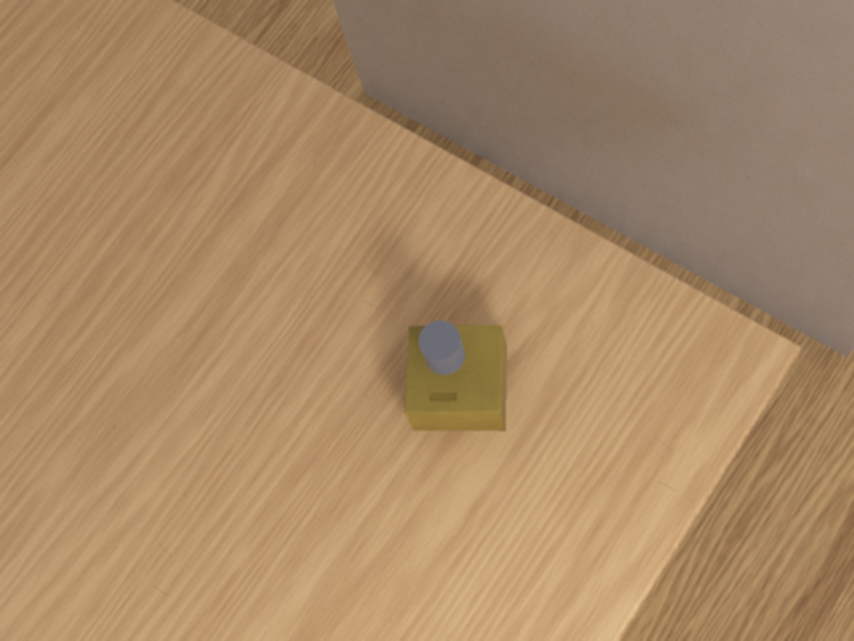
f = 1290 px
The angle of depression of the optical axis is 67 degrees.
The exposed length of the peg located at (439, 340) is 35 mm.
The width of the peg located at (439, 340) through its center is 32 mm.
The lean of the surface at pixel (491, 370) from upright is 90 degrees.
